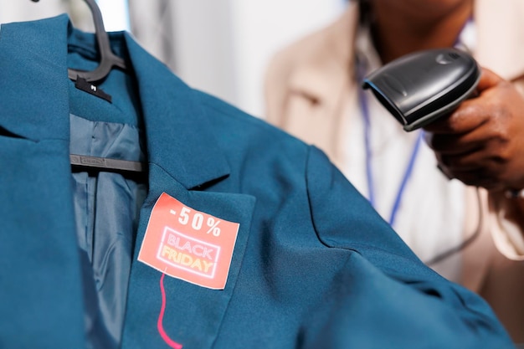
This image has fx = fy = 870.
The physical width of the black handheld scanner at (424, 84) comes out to 6 centimetres.
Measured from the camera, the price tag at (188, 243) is 74 centimetres away.
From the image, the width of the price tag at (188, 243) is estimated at 8 centimetres.
